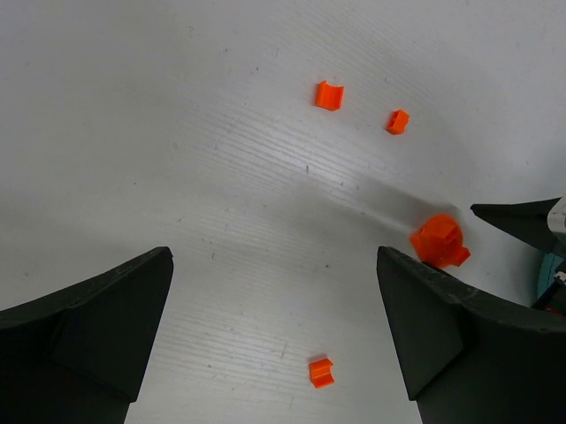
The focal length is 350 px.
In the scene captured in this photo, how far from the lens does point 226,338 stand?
235mm

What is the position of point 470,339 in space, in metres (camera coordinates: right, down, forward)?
(0.041, 0.027, 0.075)

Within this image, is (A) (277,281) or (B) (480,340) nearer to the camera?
(B) (480,340)

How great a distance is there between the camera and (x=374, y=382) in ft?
0.93

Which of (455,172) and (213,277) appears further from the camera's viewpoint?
(455,172)

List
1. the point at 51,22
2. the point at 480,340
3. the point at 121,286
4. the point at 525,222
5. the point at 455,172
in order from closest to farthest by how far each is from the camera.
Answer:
the point at 480,340 → the point at 121,286 → the point at 51,22 → the point at 525,222 → the point at 455,172

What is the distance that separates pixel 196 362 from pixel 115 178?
0.425 feet

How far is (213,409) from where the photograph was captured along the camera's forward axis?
0.24 metres

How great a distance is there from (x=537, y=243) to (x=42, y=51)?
0.34 meters

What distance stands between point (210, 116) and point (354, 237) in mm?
135

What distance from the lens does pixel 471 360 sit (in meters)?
0.07

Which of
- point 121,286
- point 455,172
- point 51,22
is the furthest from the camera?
point 455,172

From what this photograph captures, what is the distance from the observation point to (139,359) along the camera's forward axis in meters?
0.12

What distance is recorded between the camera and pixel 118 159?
0.662 ft

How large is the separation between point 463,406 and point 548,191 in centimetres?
34.6

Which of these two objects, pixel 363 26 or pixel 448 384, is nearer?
pixel 448 384

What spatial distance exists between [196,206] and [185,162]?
2.8cm

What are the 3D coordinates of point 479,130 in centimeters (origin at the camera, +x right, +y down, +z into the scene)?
(16.9, -7.6, 29.9)

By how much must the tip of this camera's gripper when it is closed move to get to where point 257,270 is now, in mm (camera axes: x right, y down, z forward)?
(-13, 21, 89)

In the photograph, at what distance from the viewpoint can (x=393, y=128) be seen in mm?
261

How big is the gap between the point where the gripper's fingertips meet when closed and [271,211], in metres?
0.09

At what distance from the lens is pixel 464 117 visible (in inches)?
11.48

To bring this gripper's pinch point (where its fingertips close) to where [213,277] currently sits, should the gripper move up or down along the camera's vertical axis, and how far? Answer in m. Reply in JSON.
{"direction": "down", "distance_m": 0.024}

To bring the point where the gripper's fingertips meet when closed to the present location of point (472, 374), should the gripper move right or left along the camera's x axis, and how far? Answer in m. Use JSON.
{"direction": "right", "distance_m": 0.047}

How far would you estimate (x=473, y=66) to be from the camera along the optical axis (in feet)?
0.95

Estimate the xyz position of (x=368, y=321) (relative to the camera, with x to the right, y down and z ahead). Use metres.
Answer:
(0.066, 0.084, 0.276)
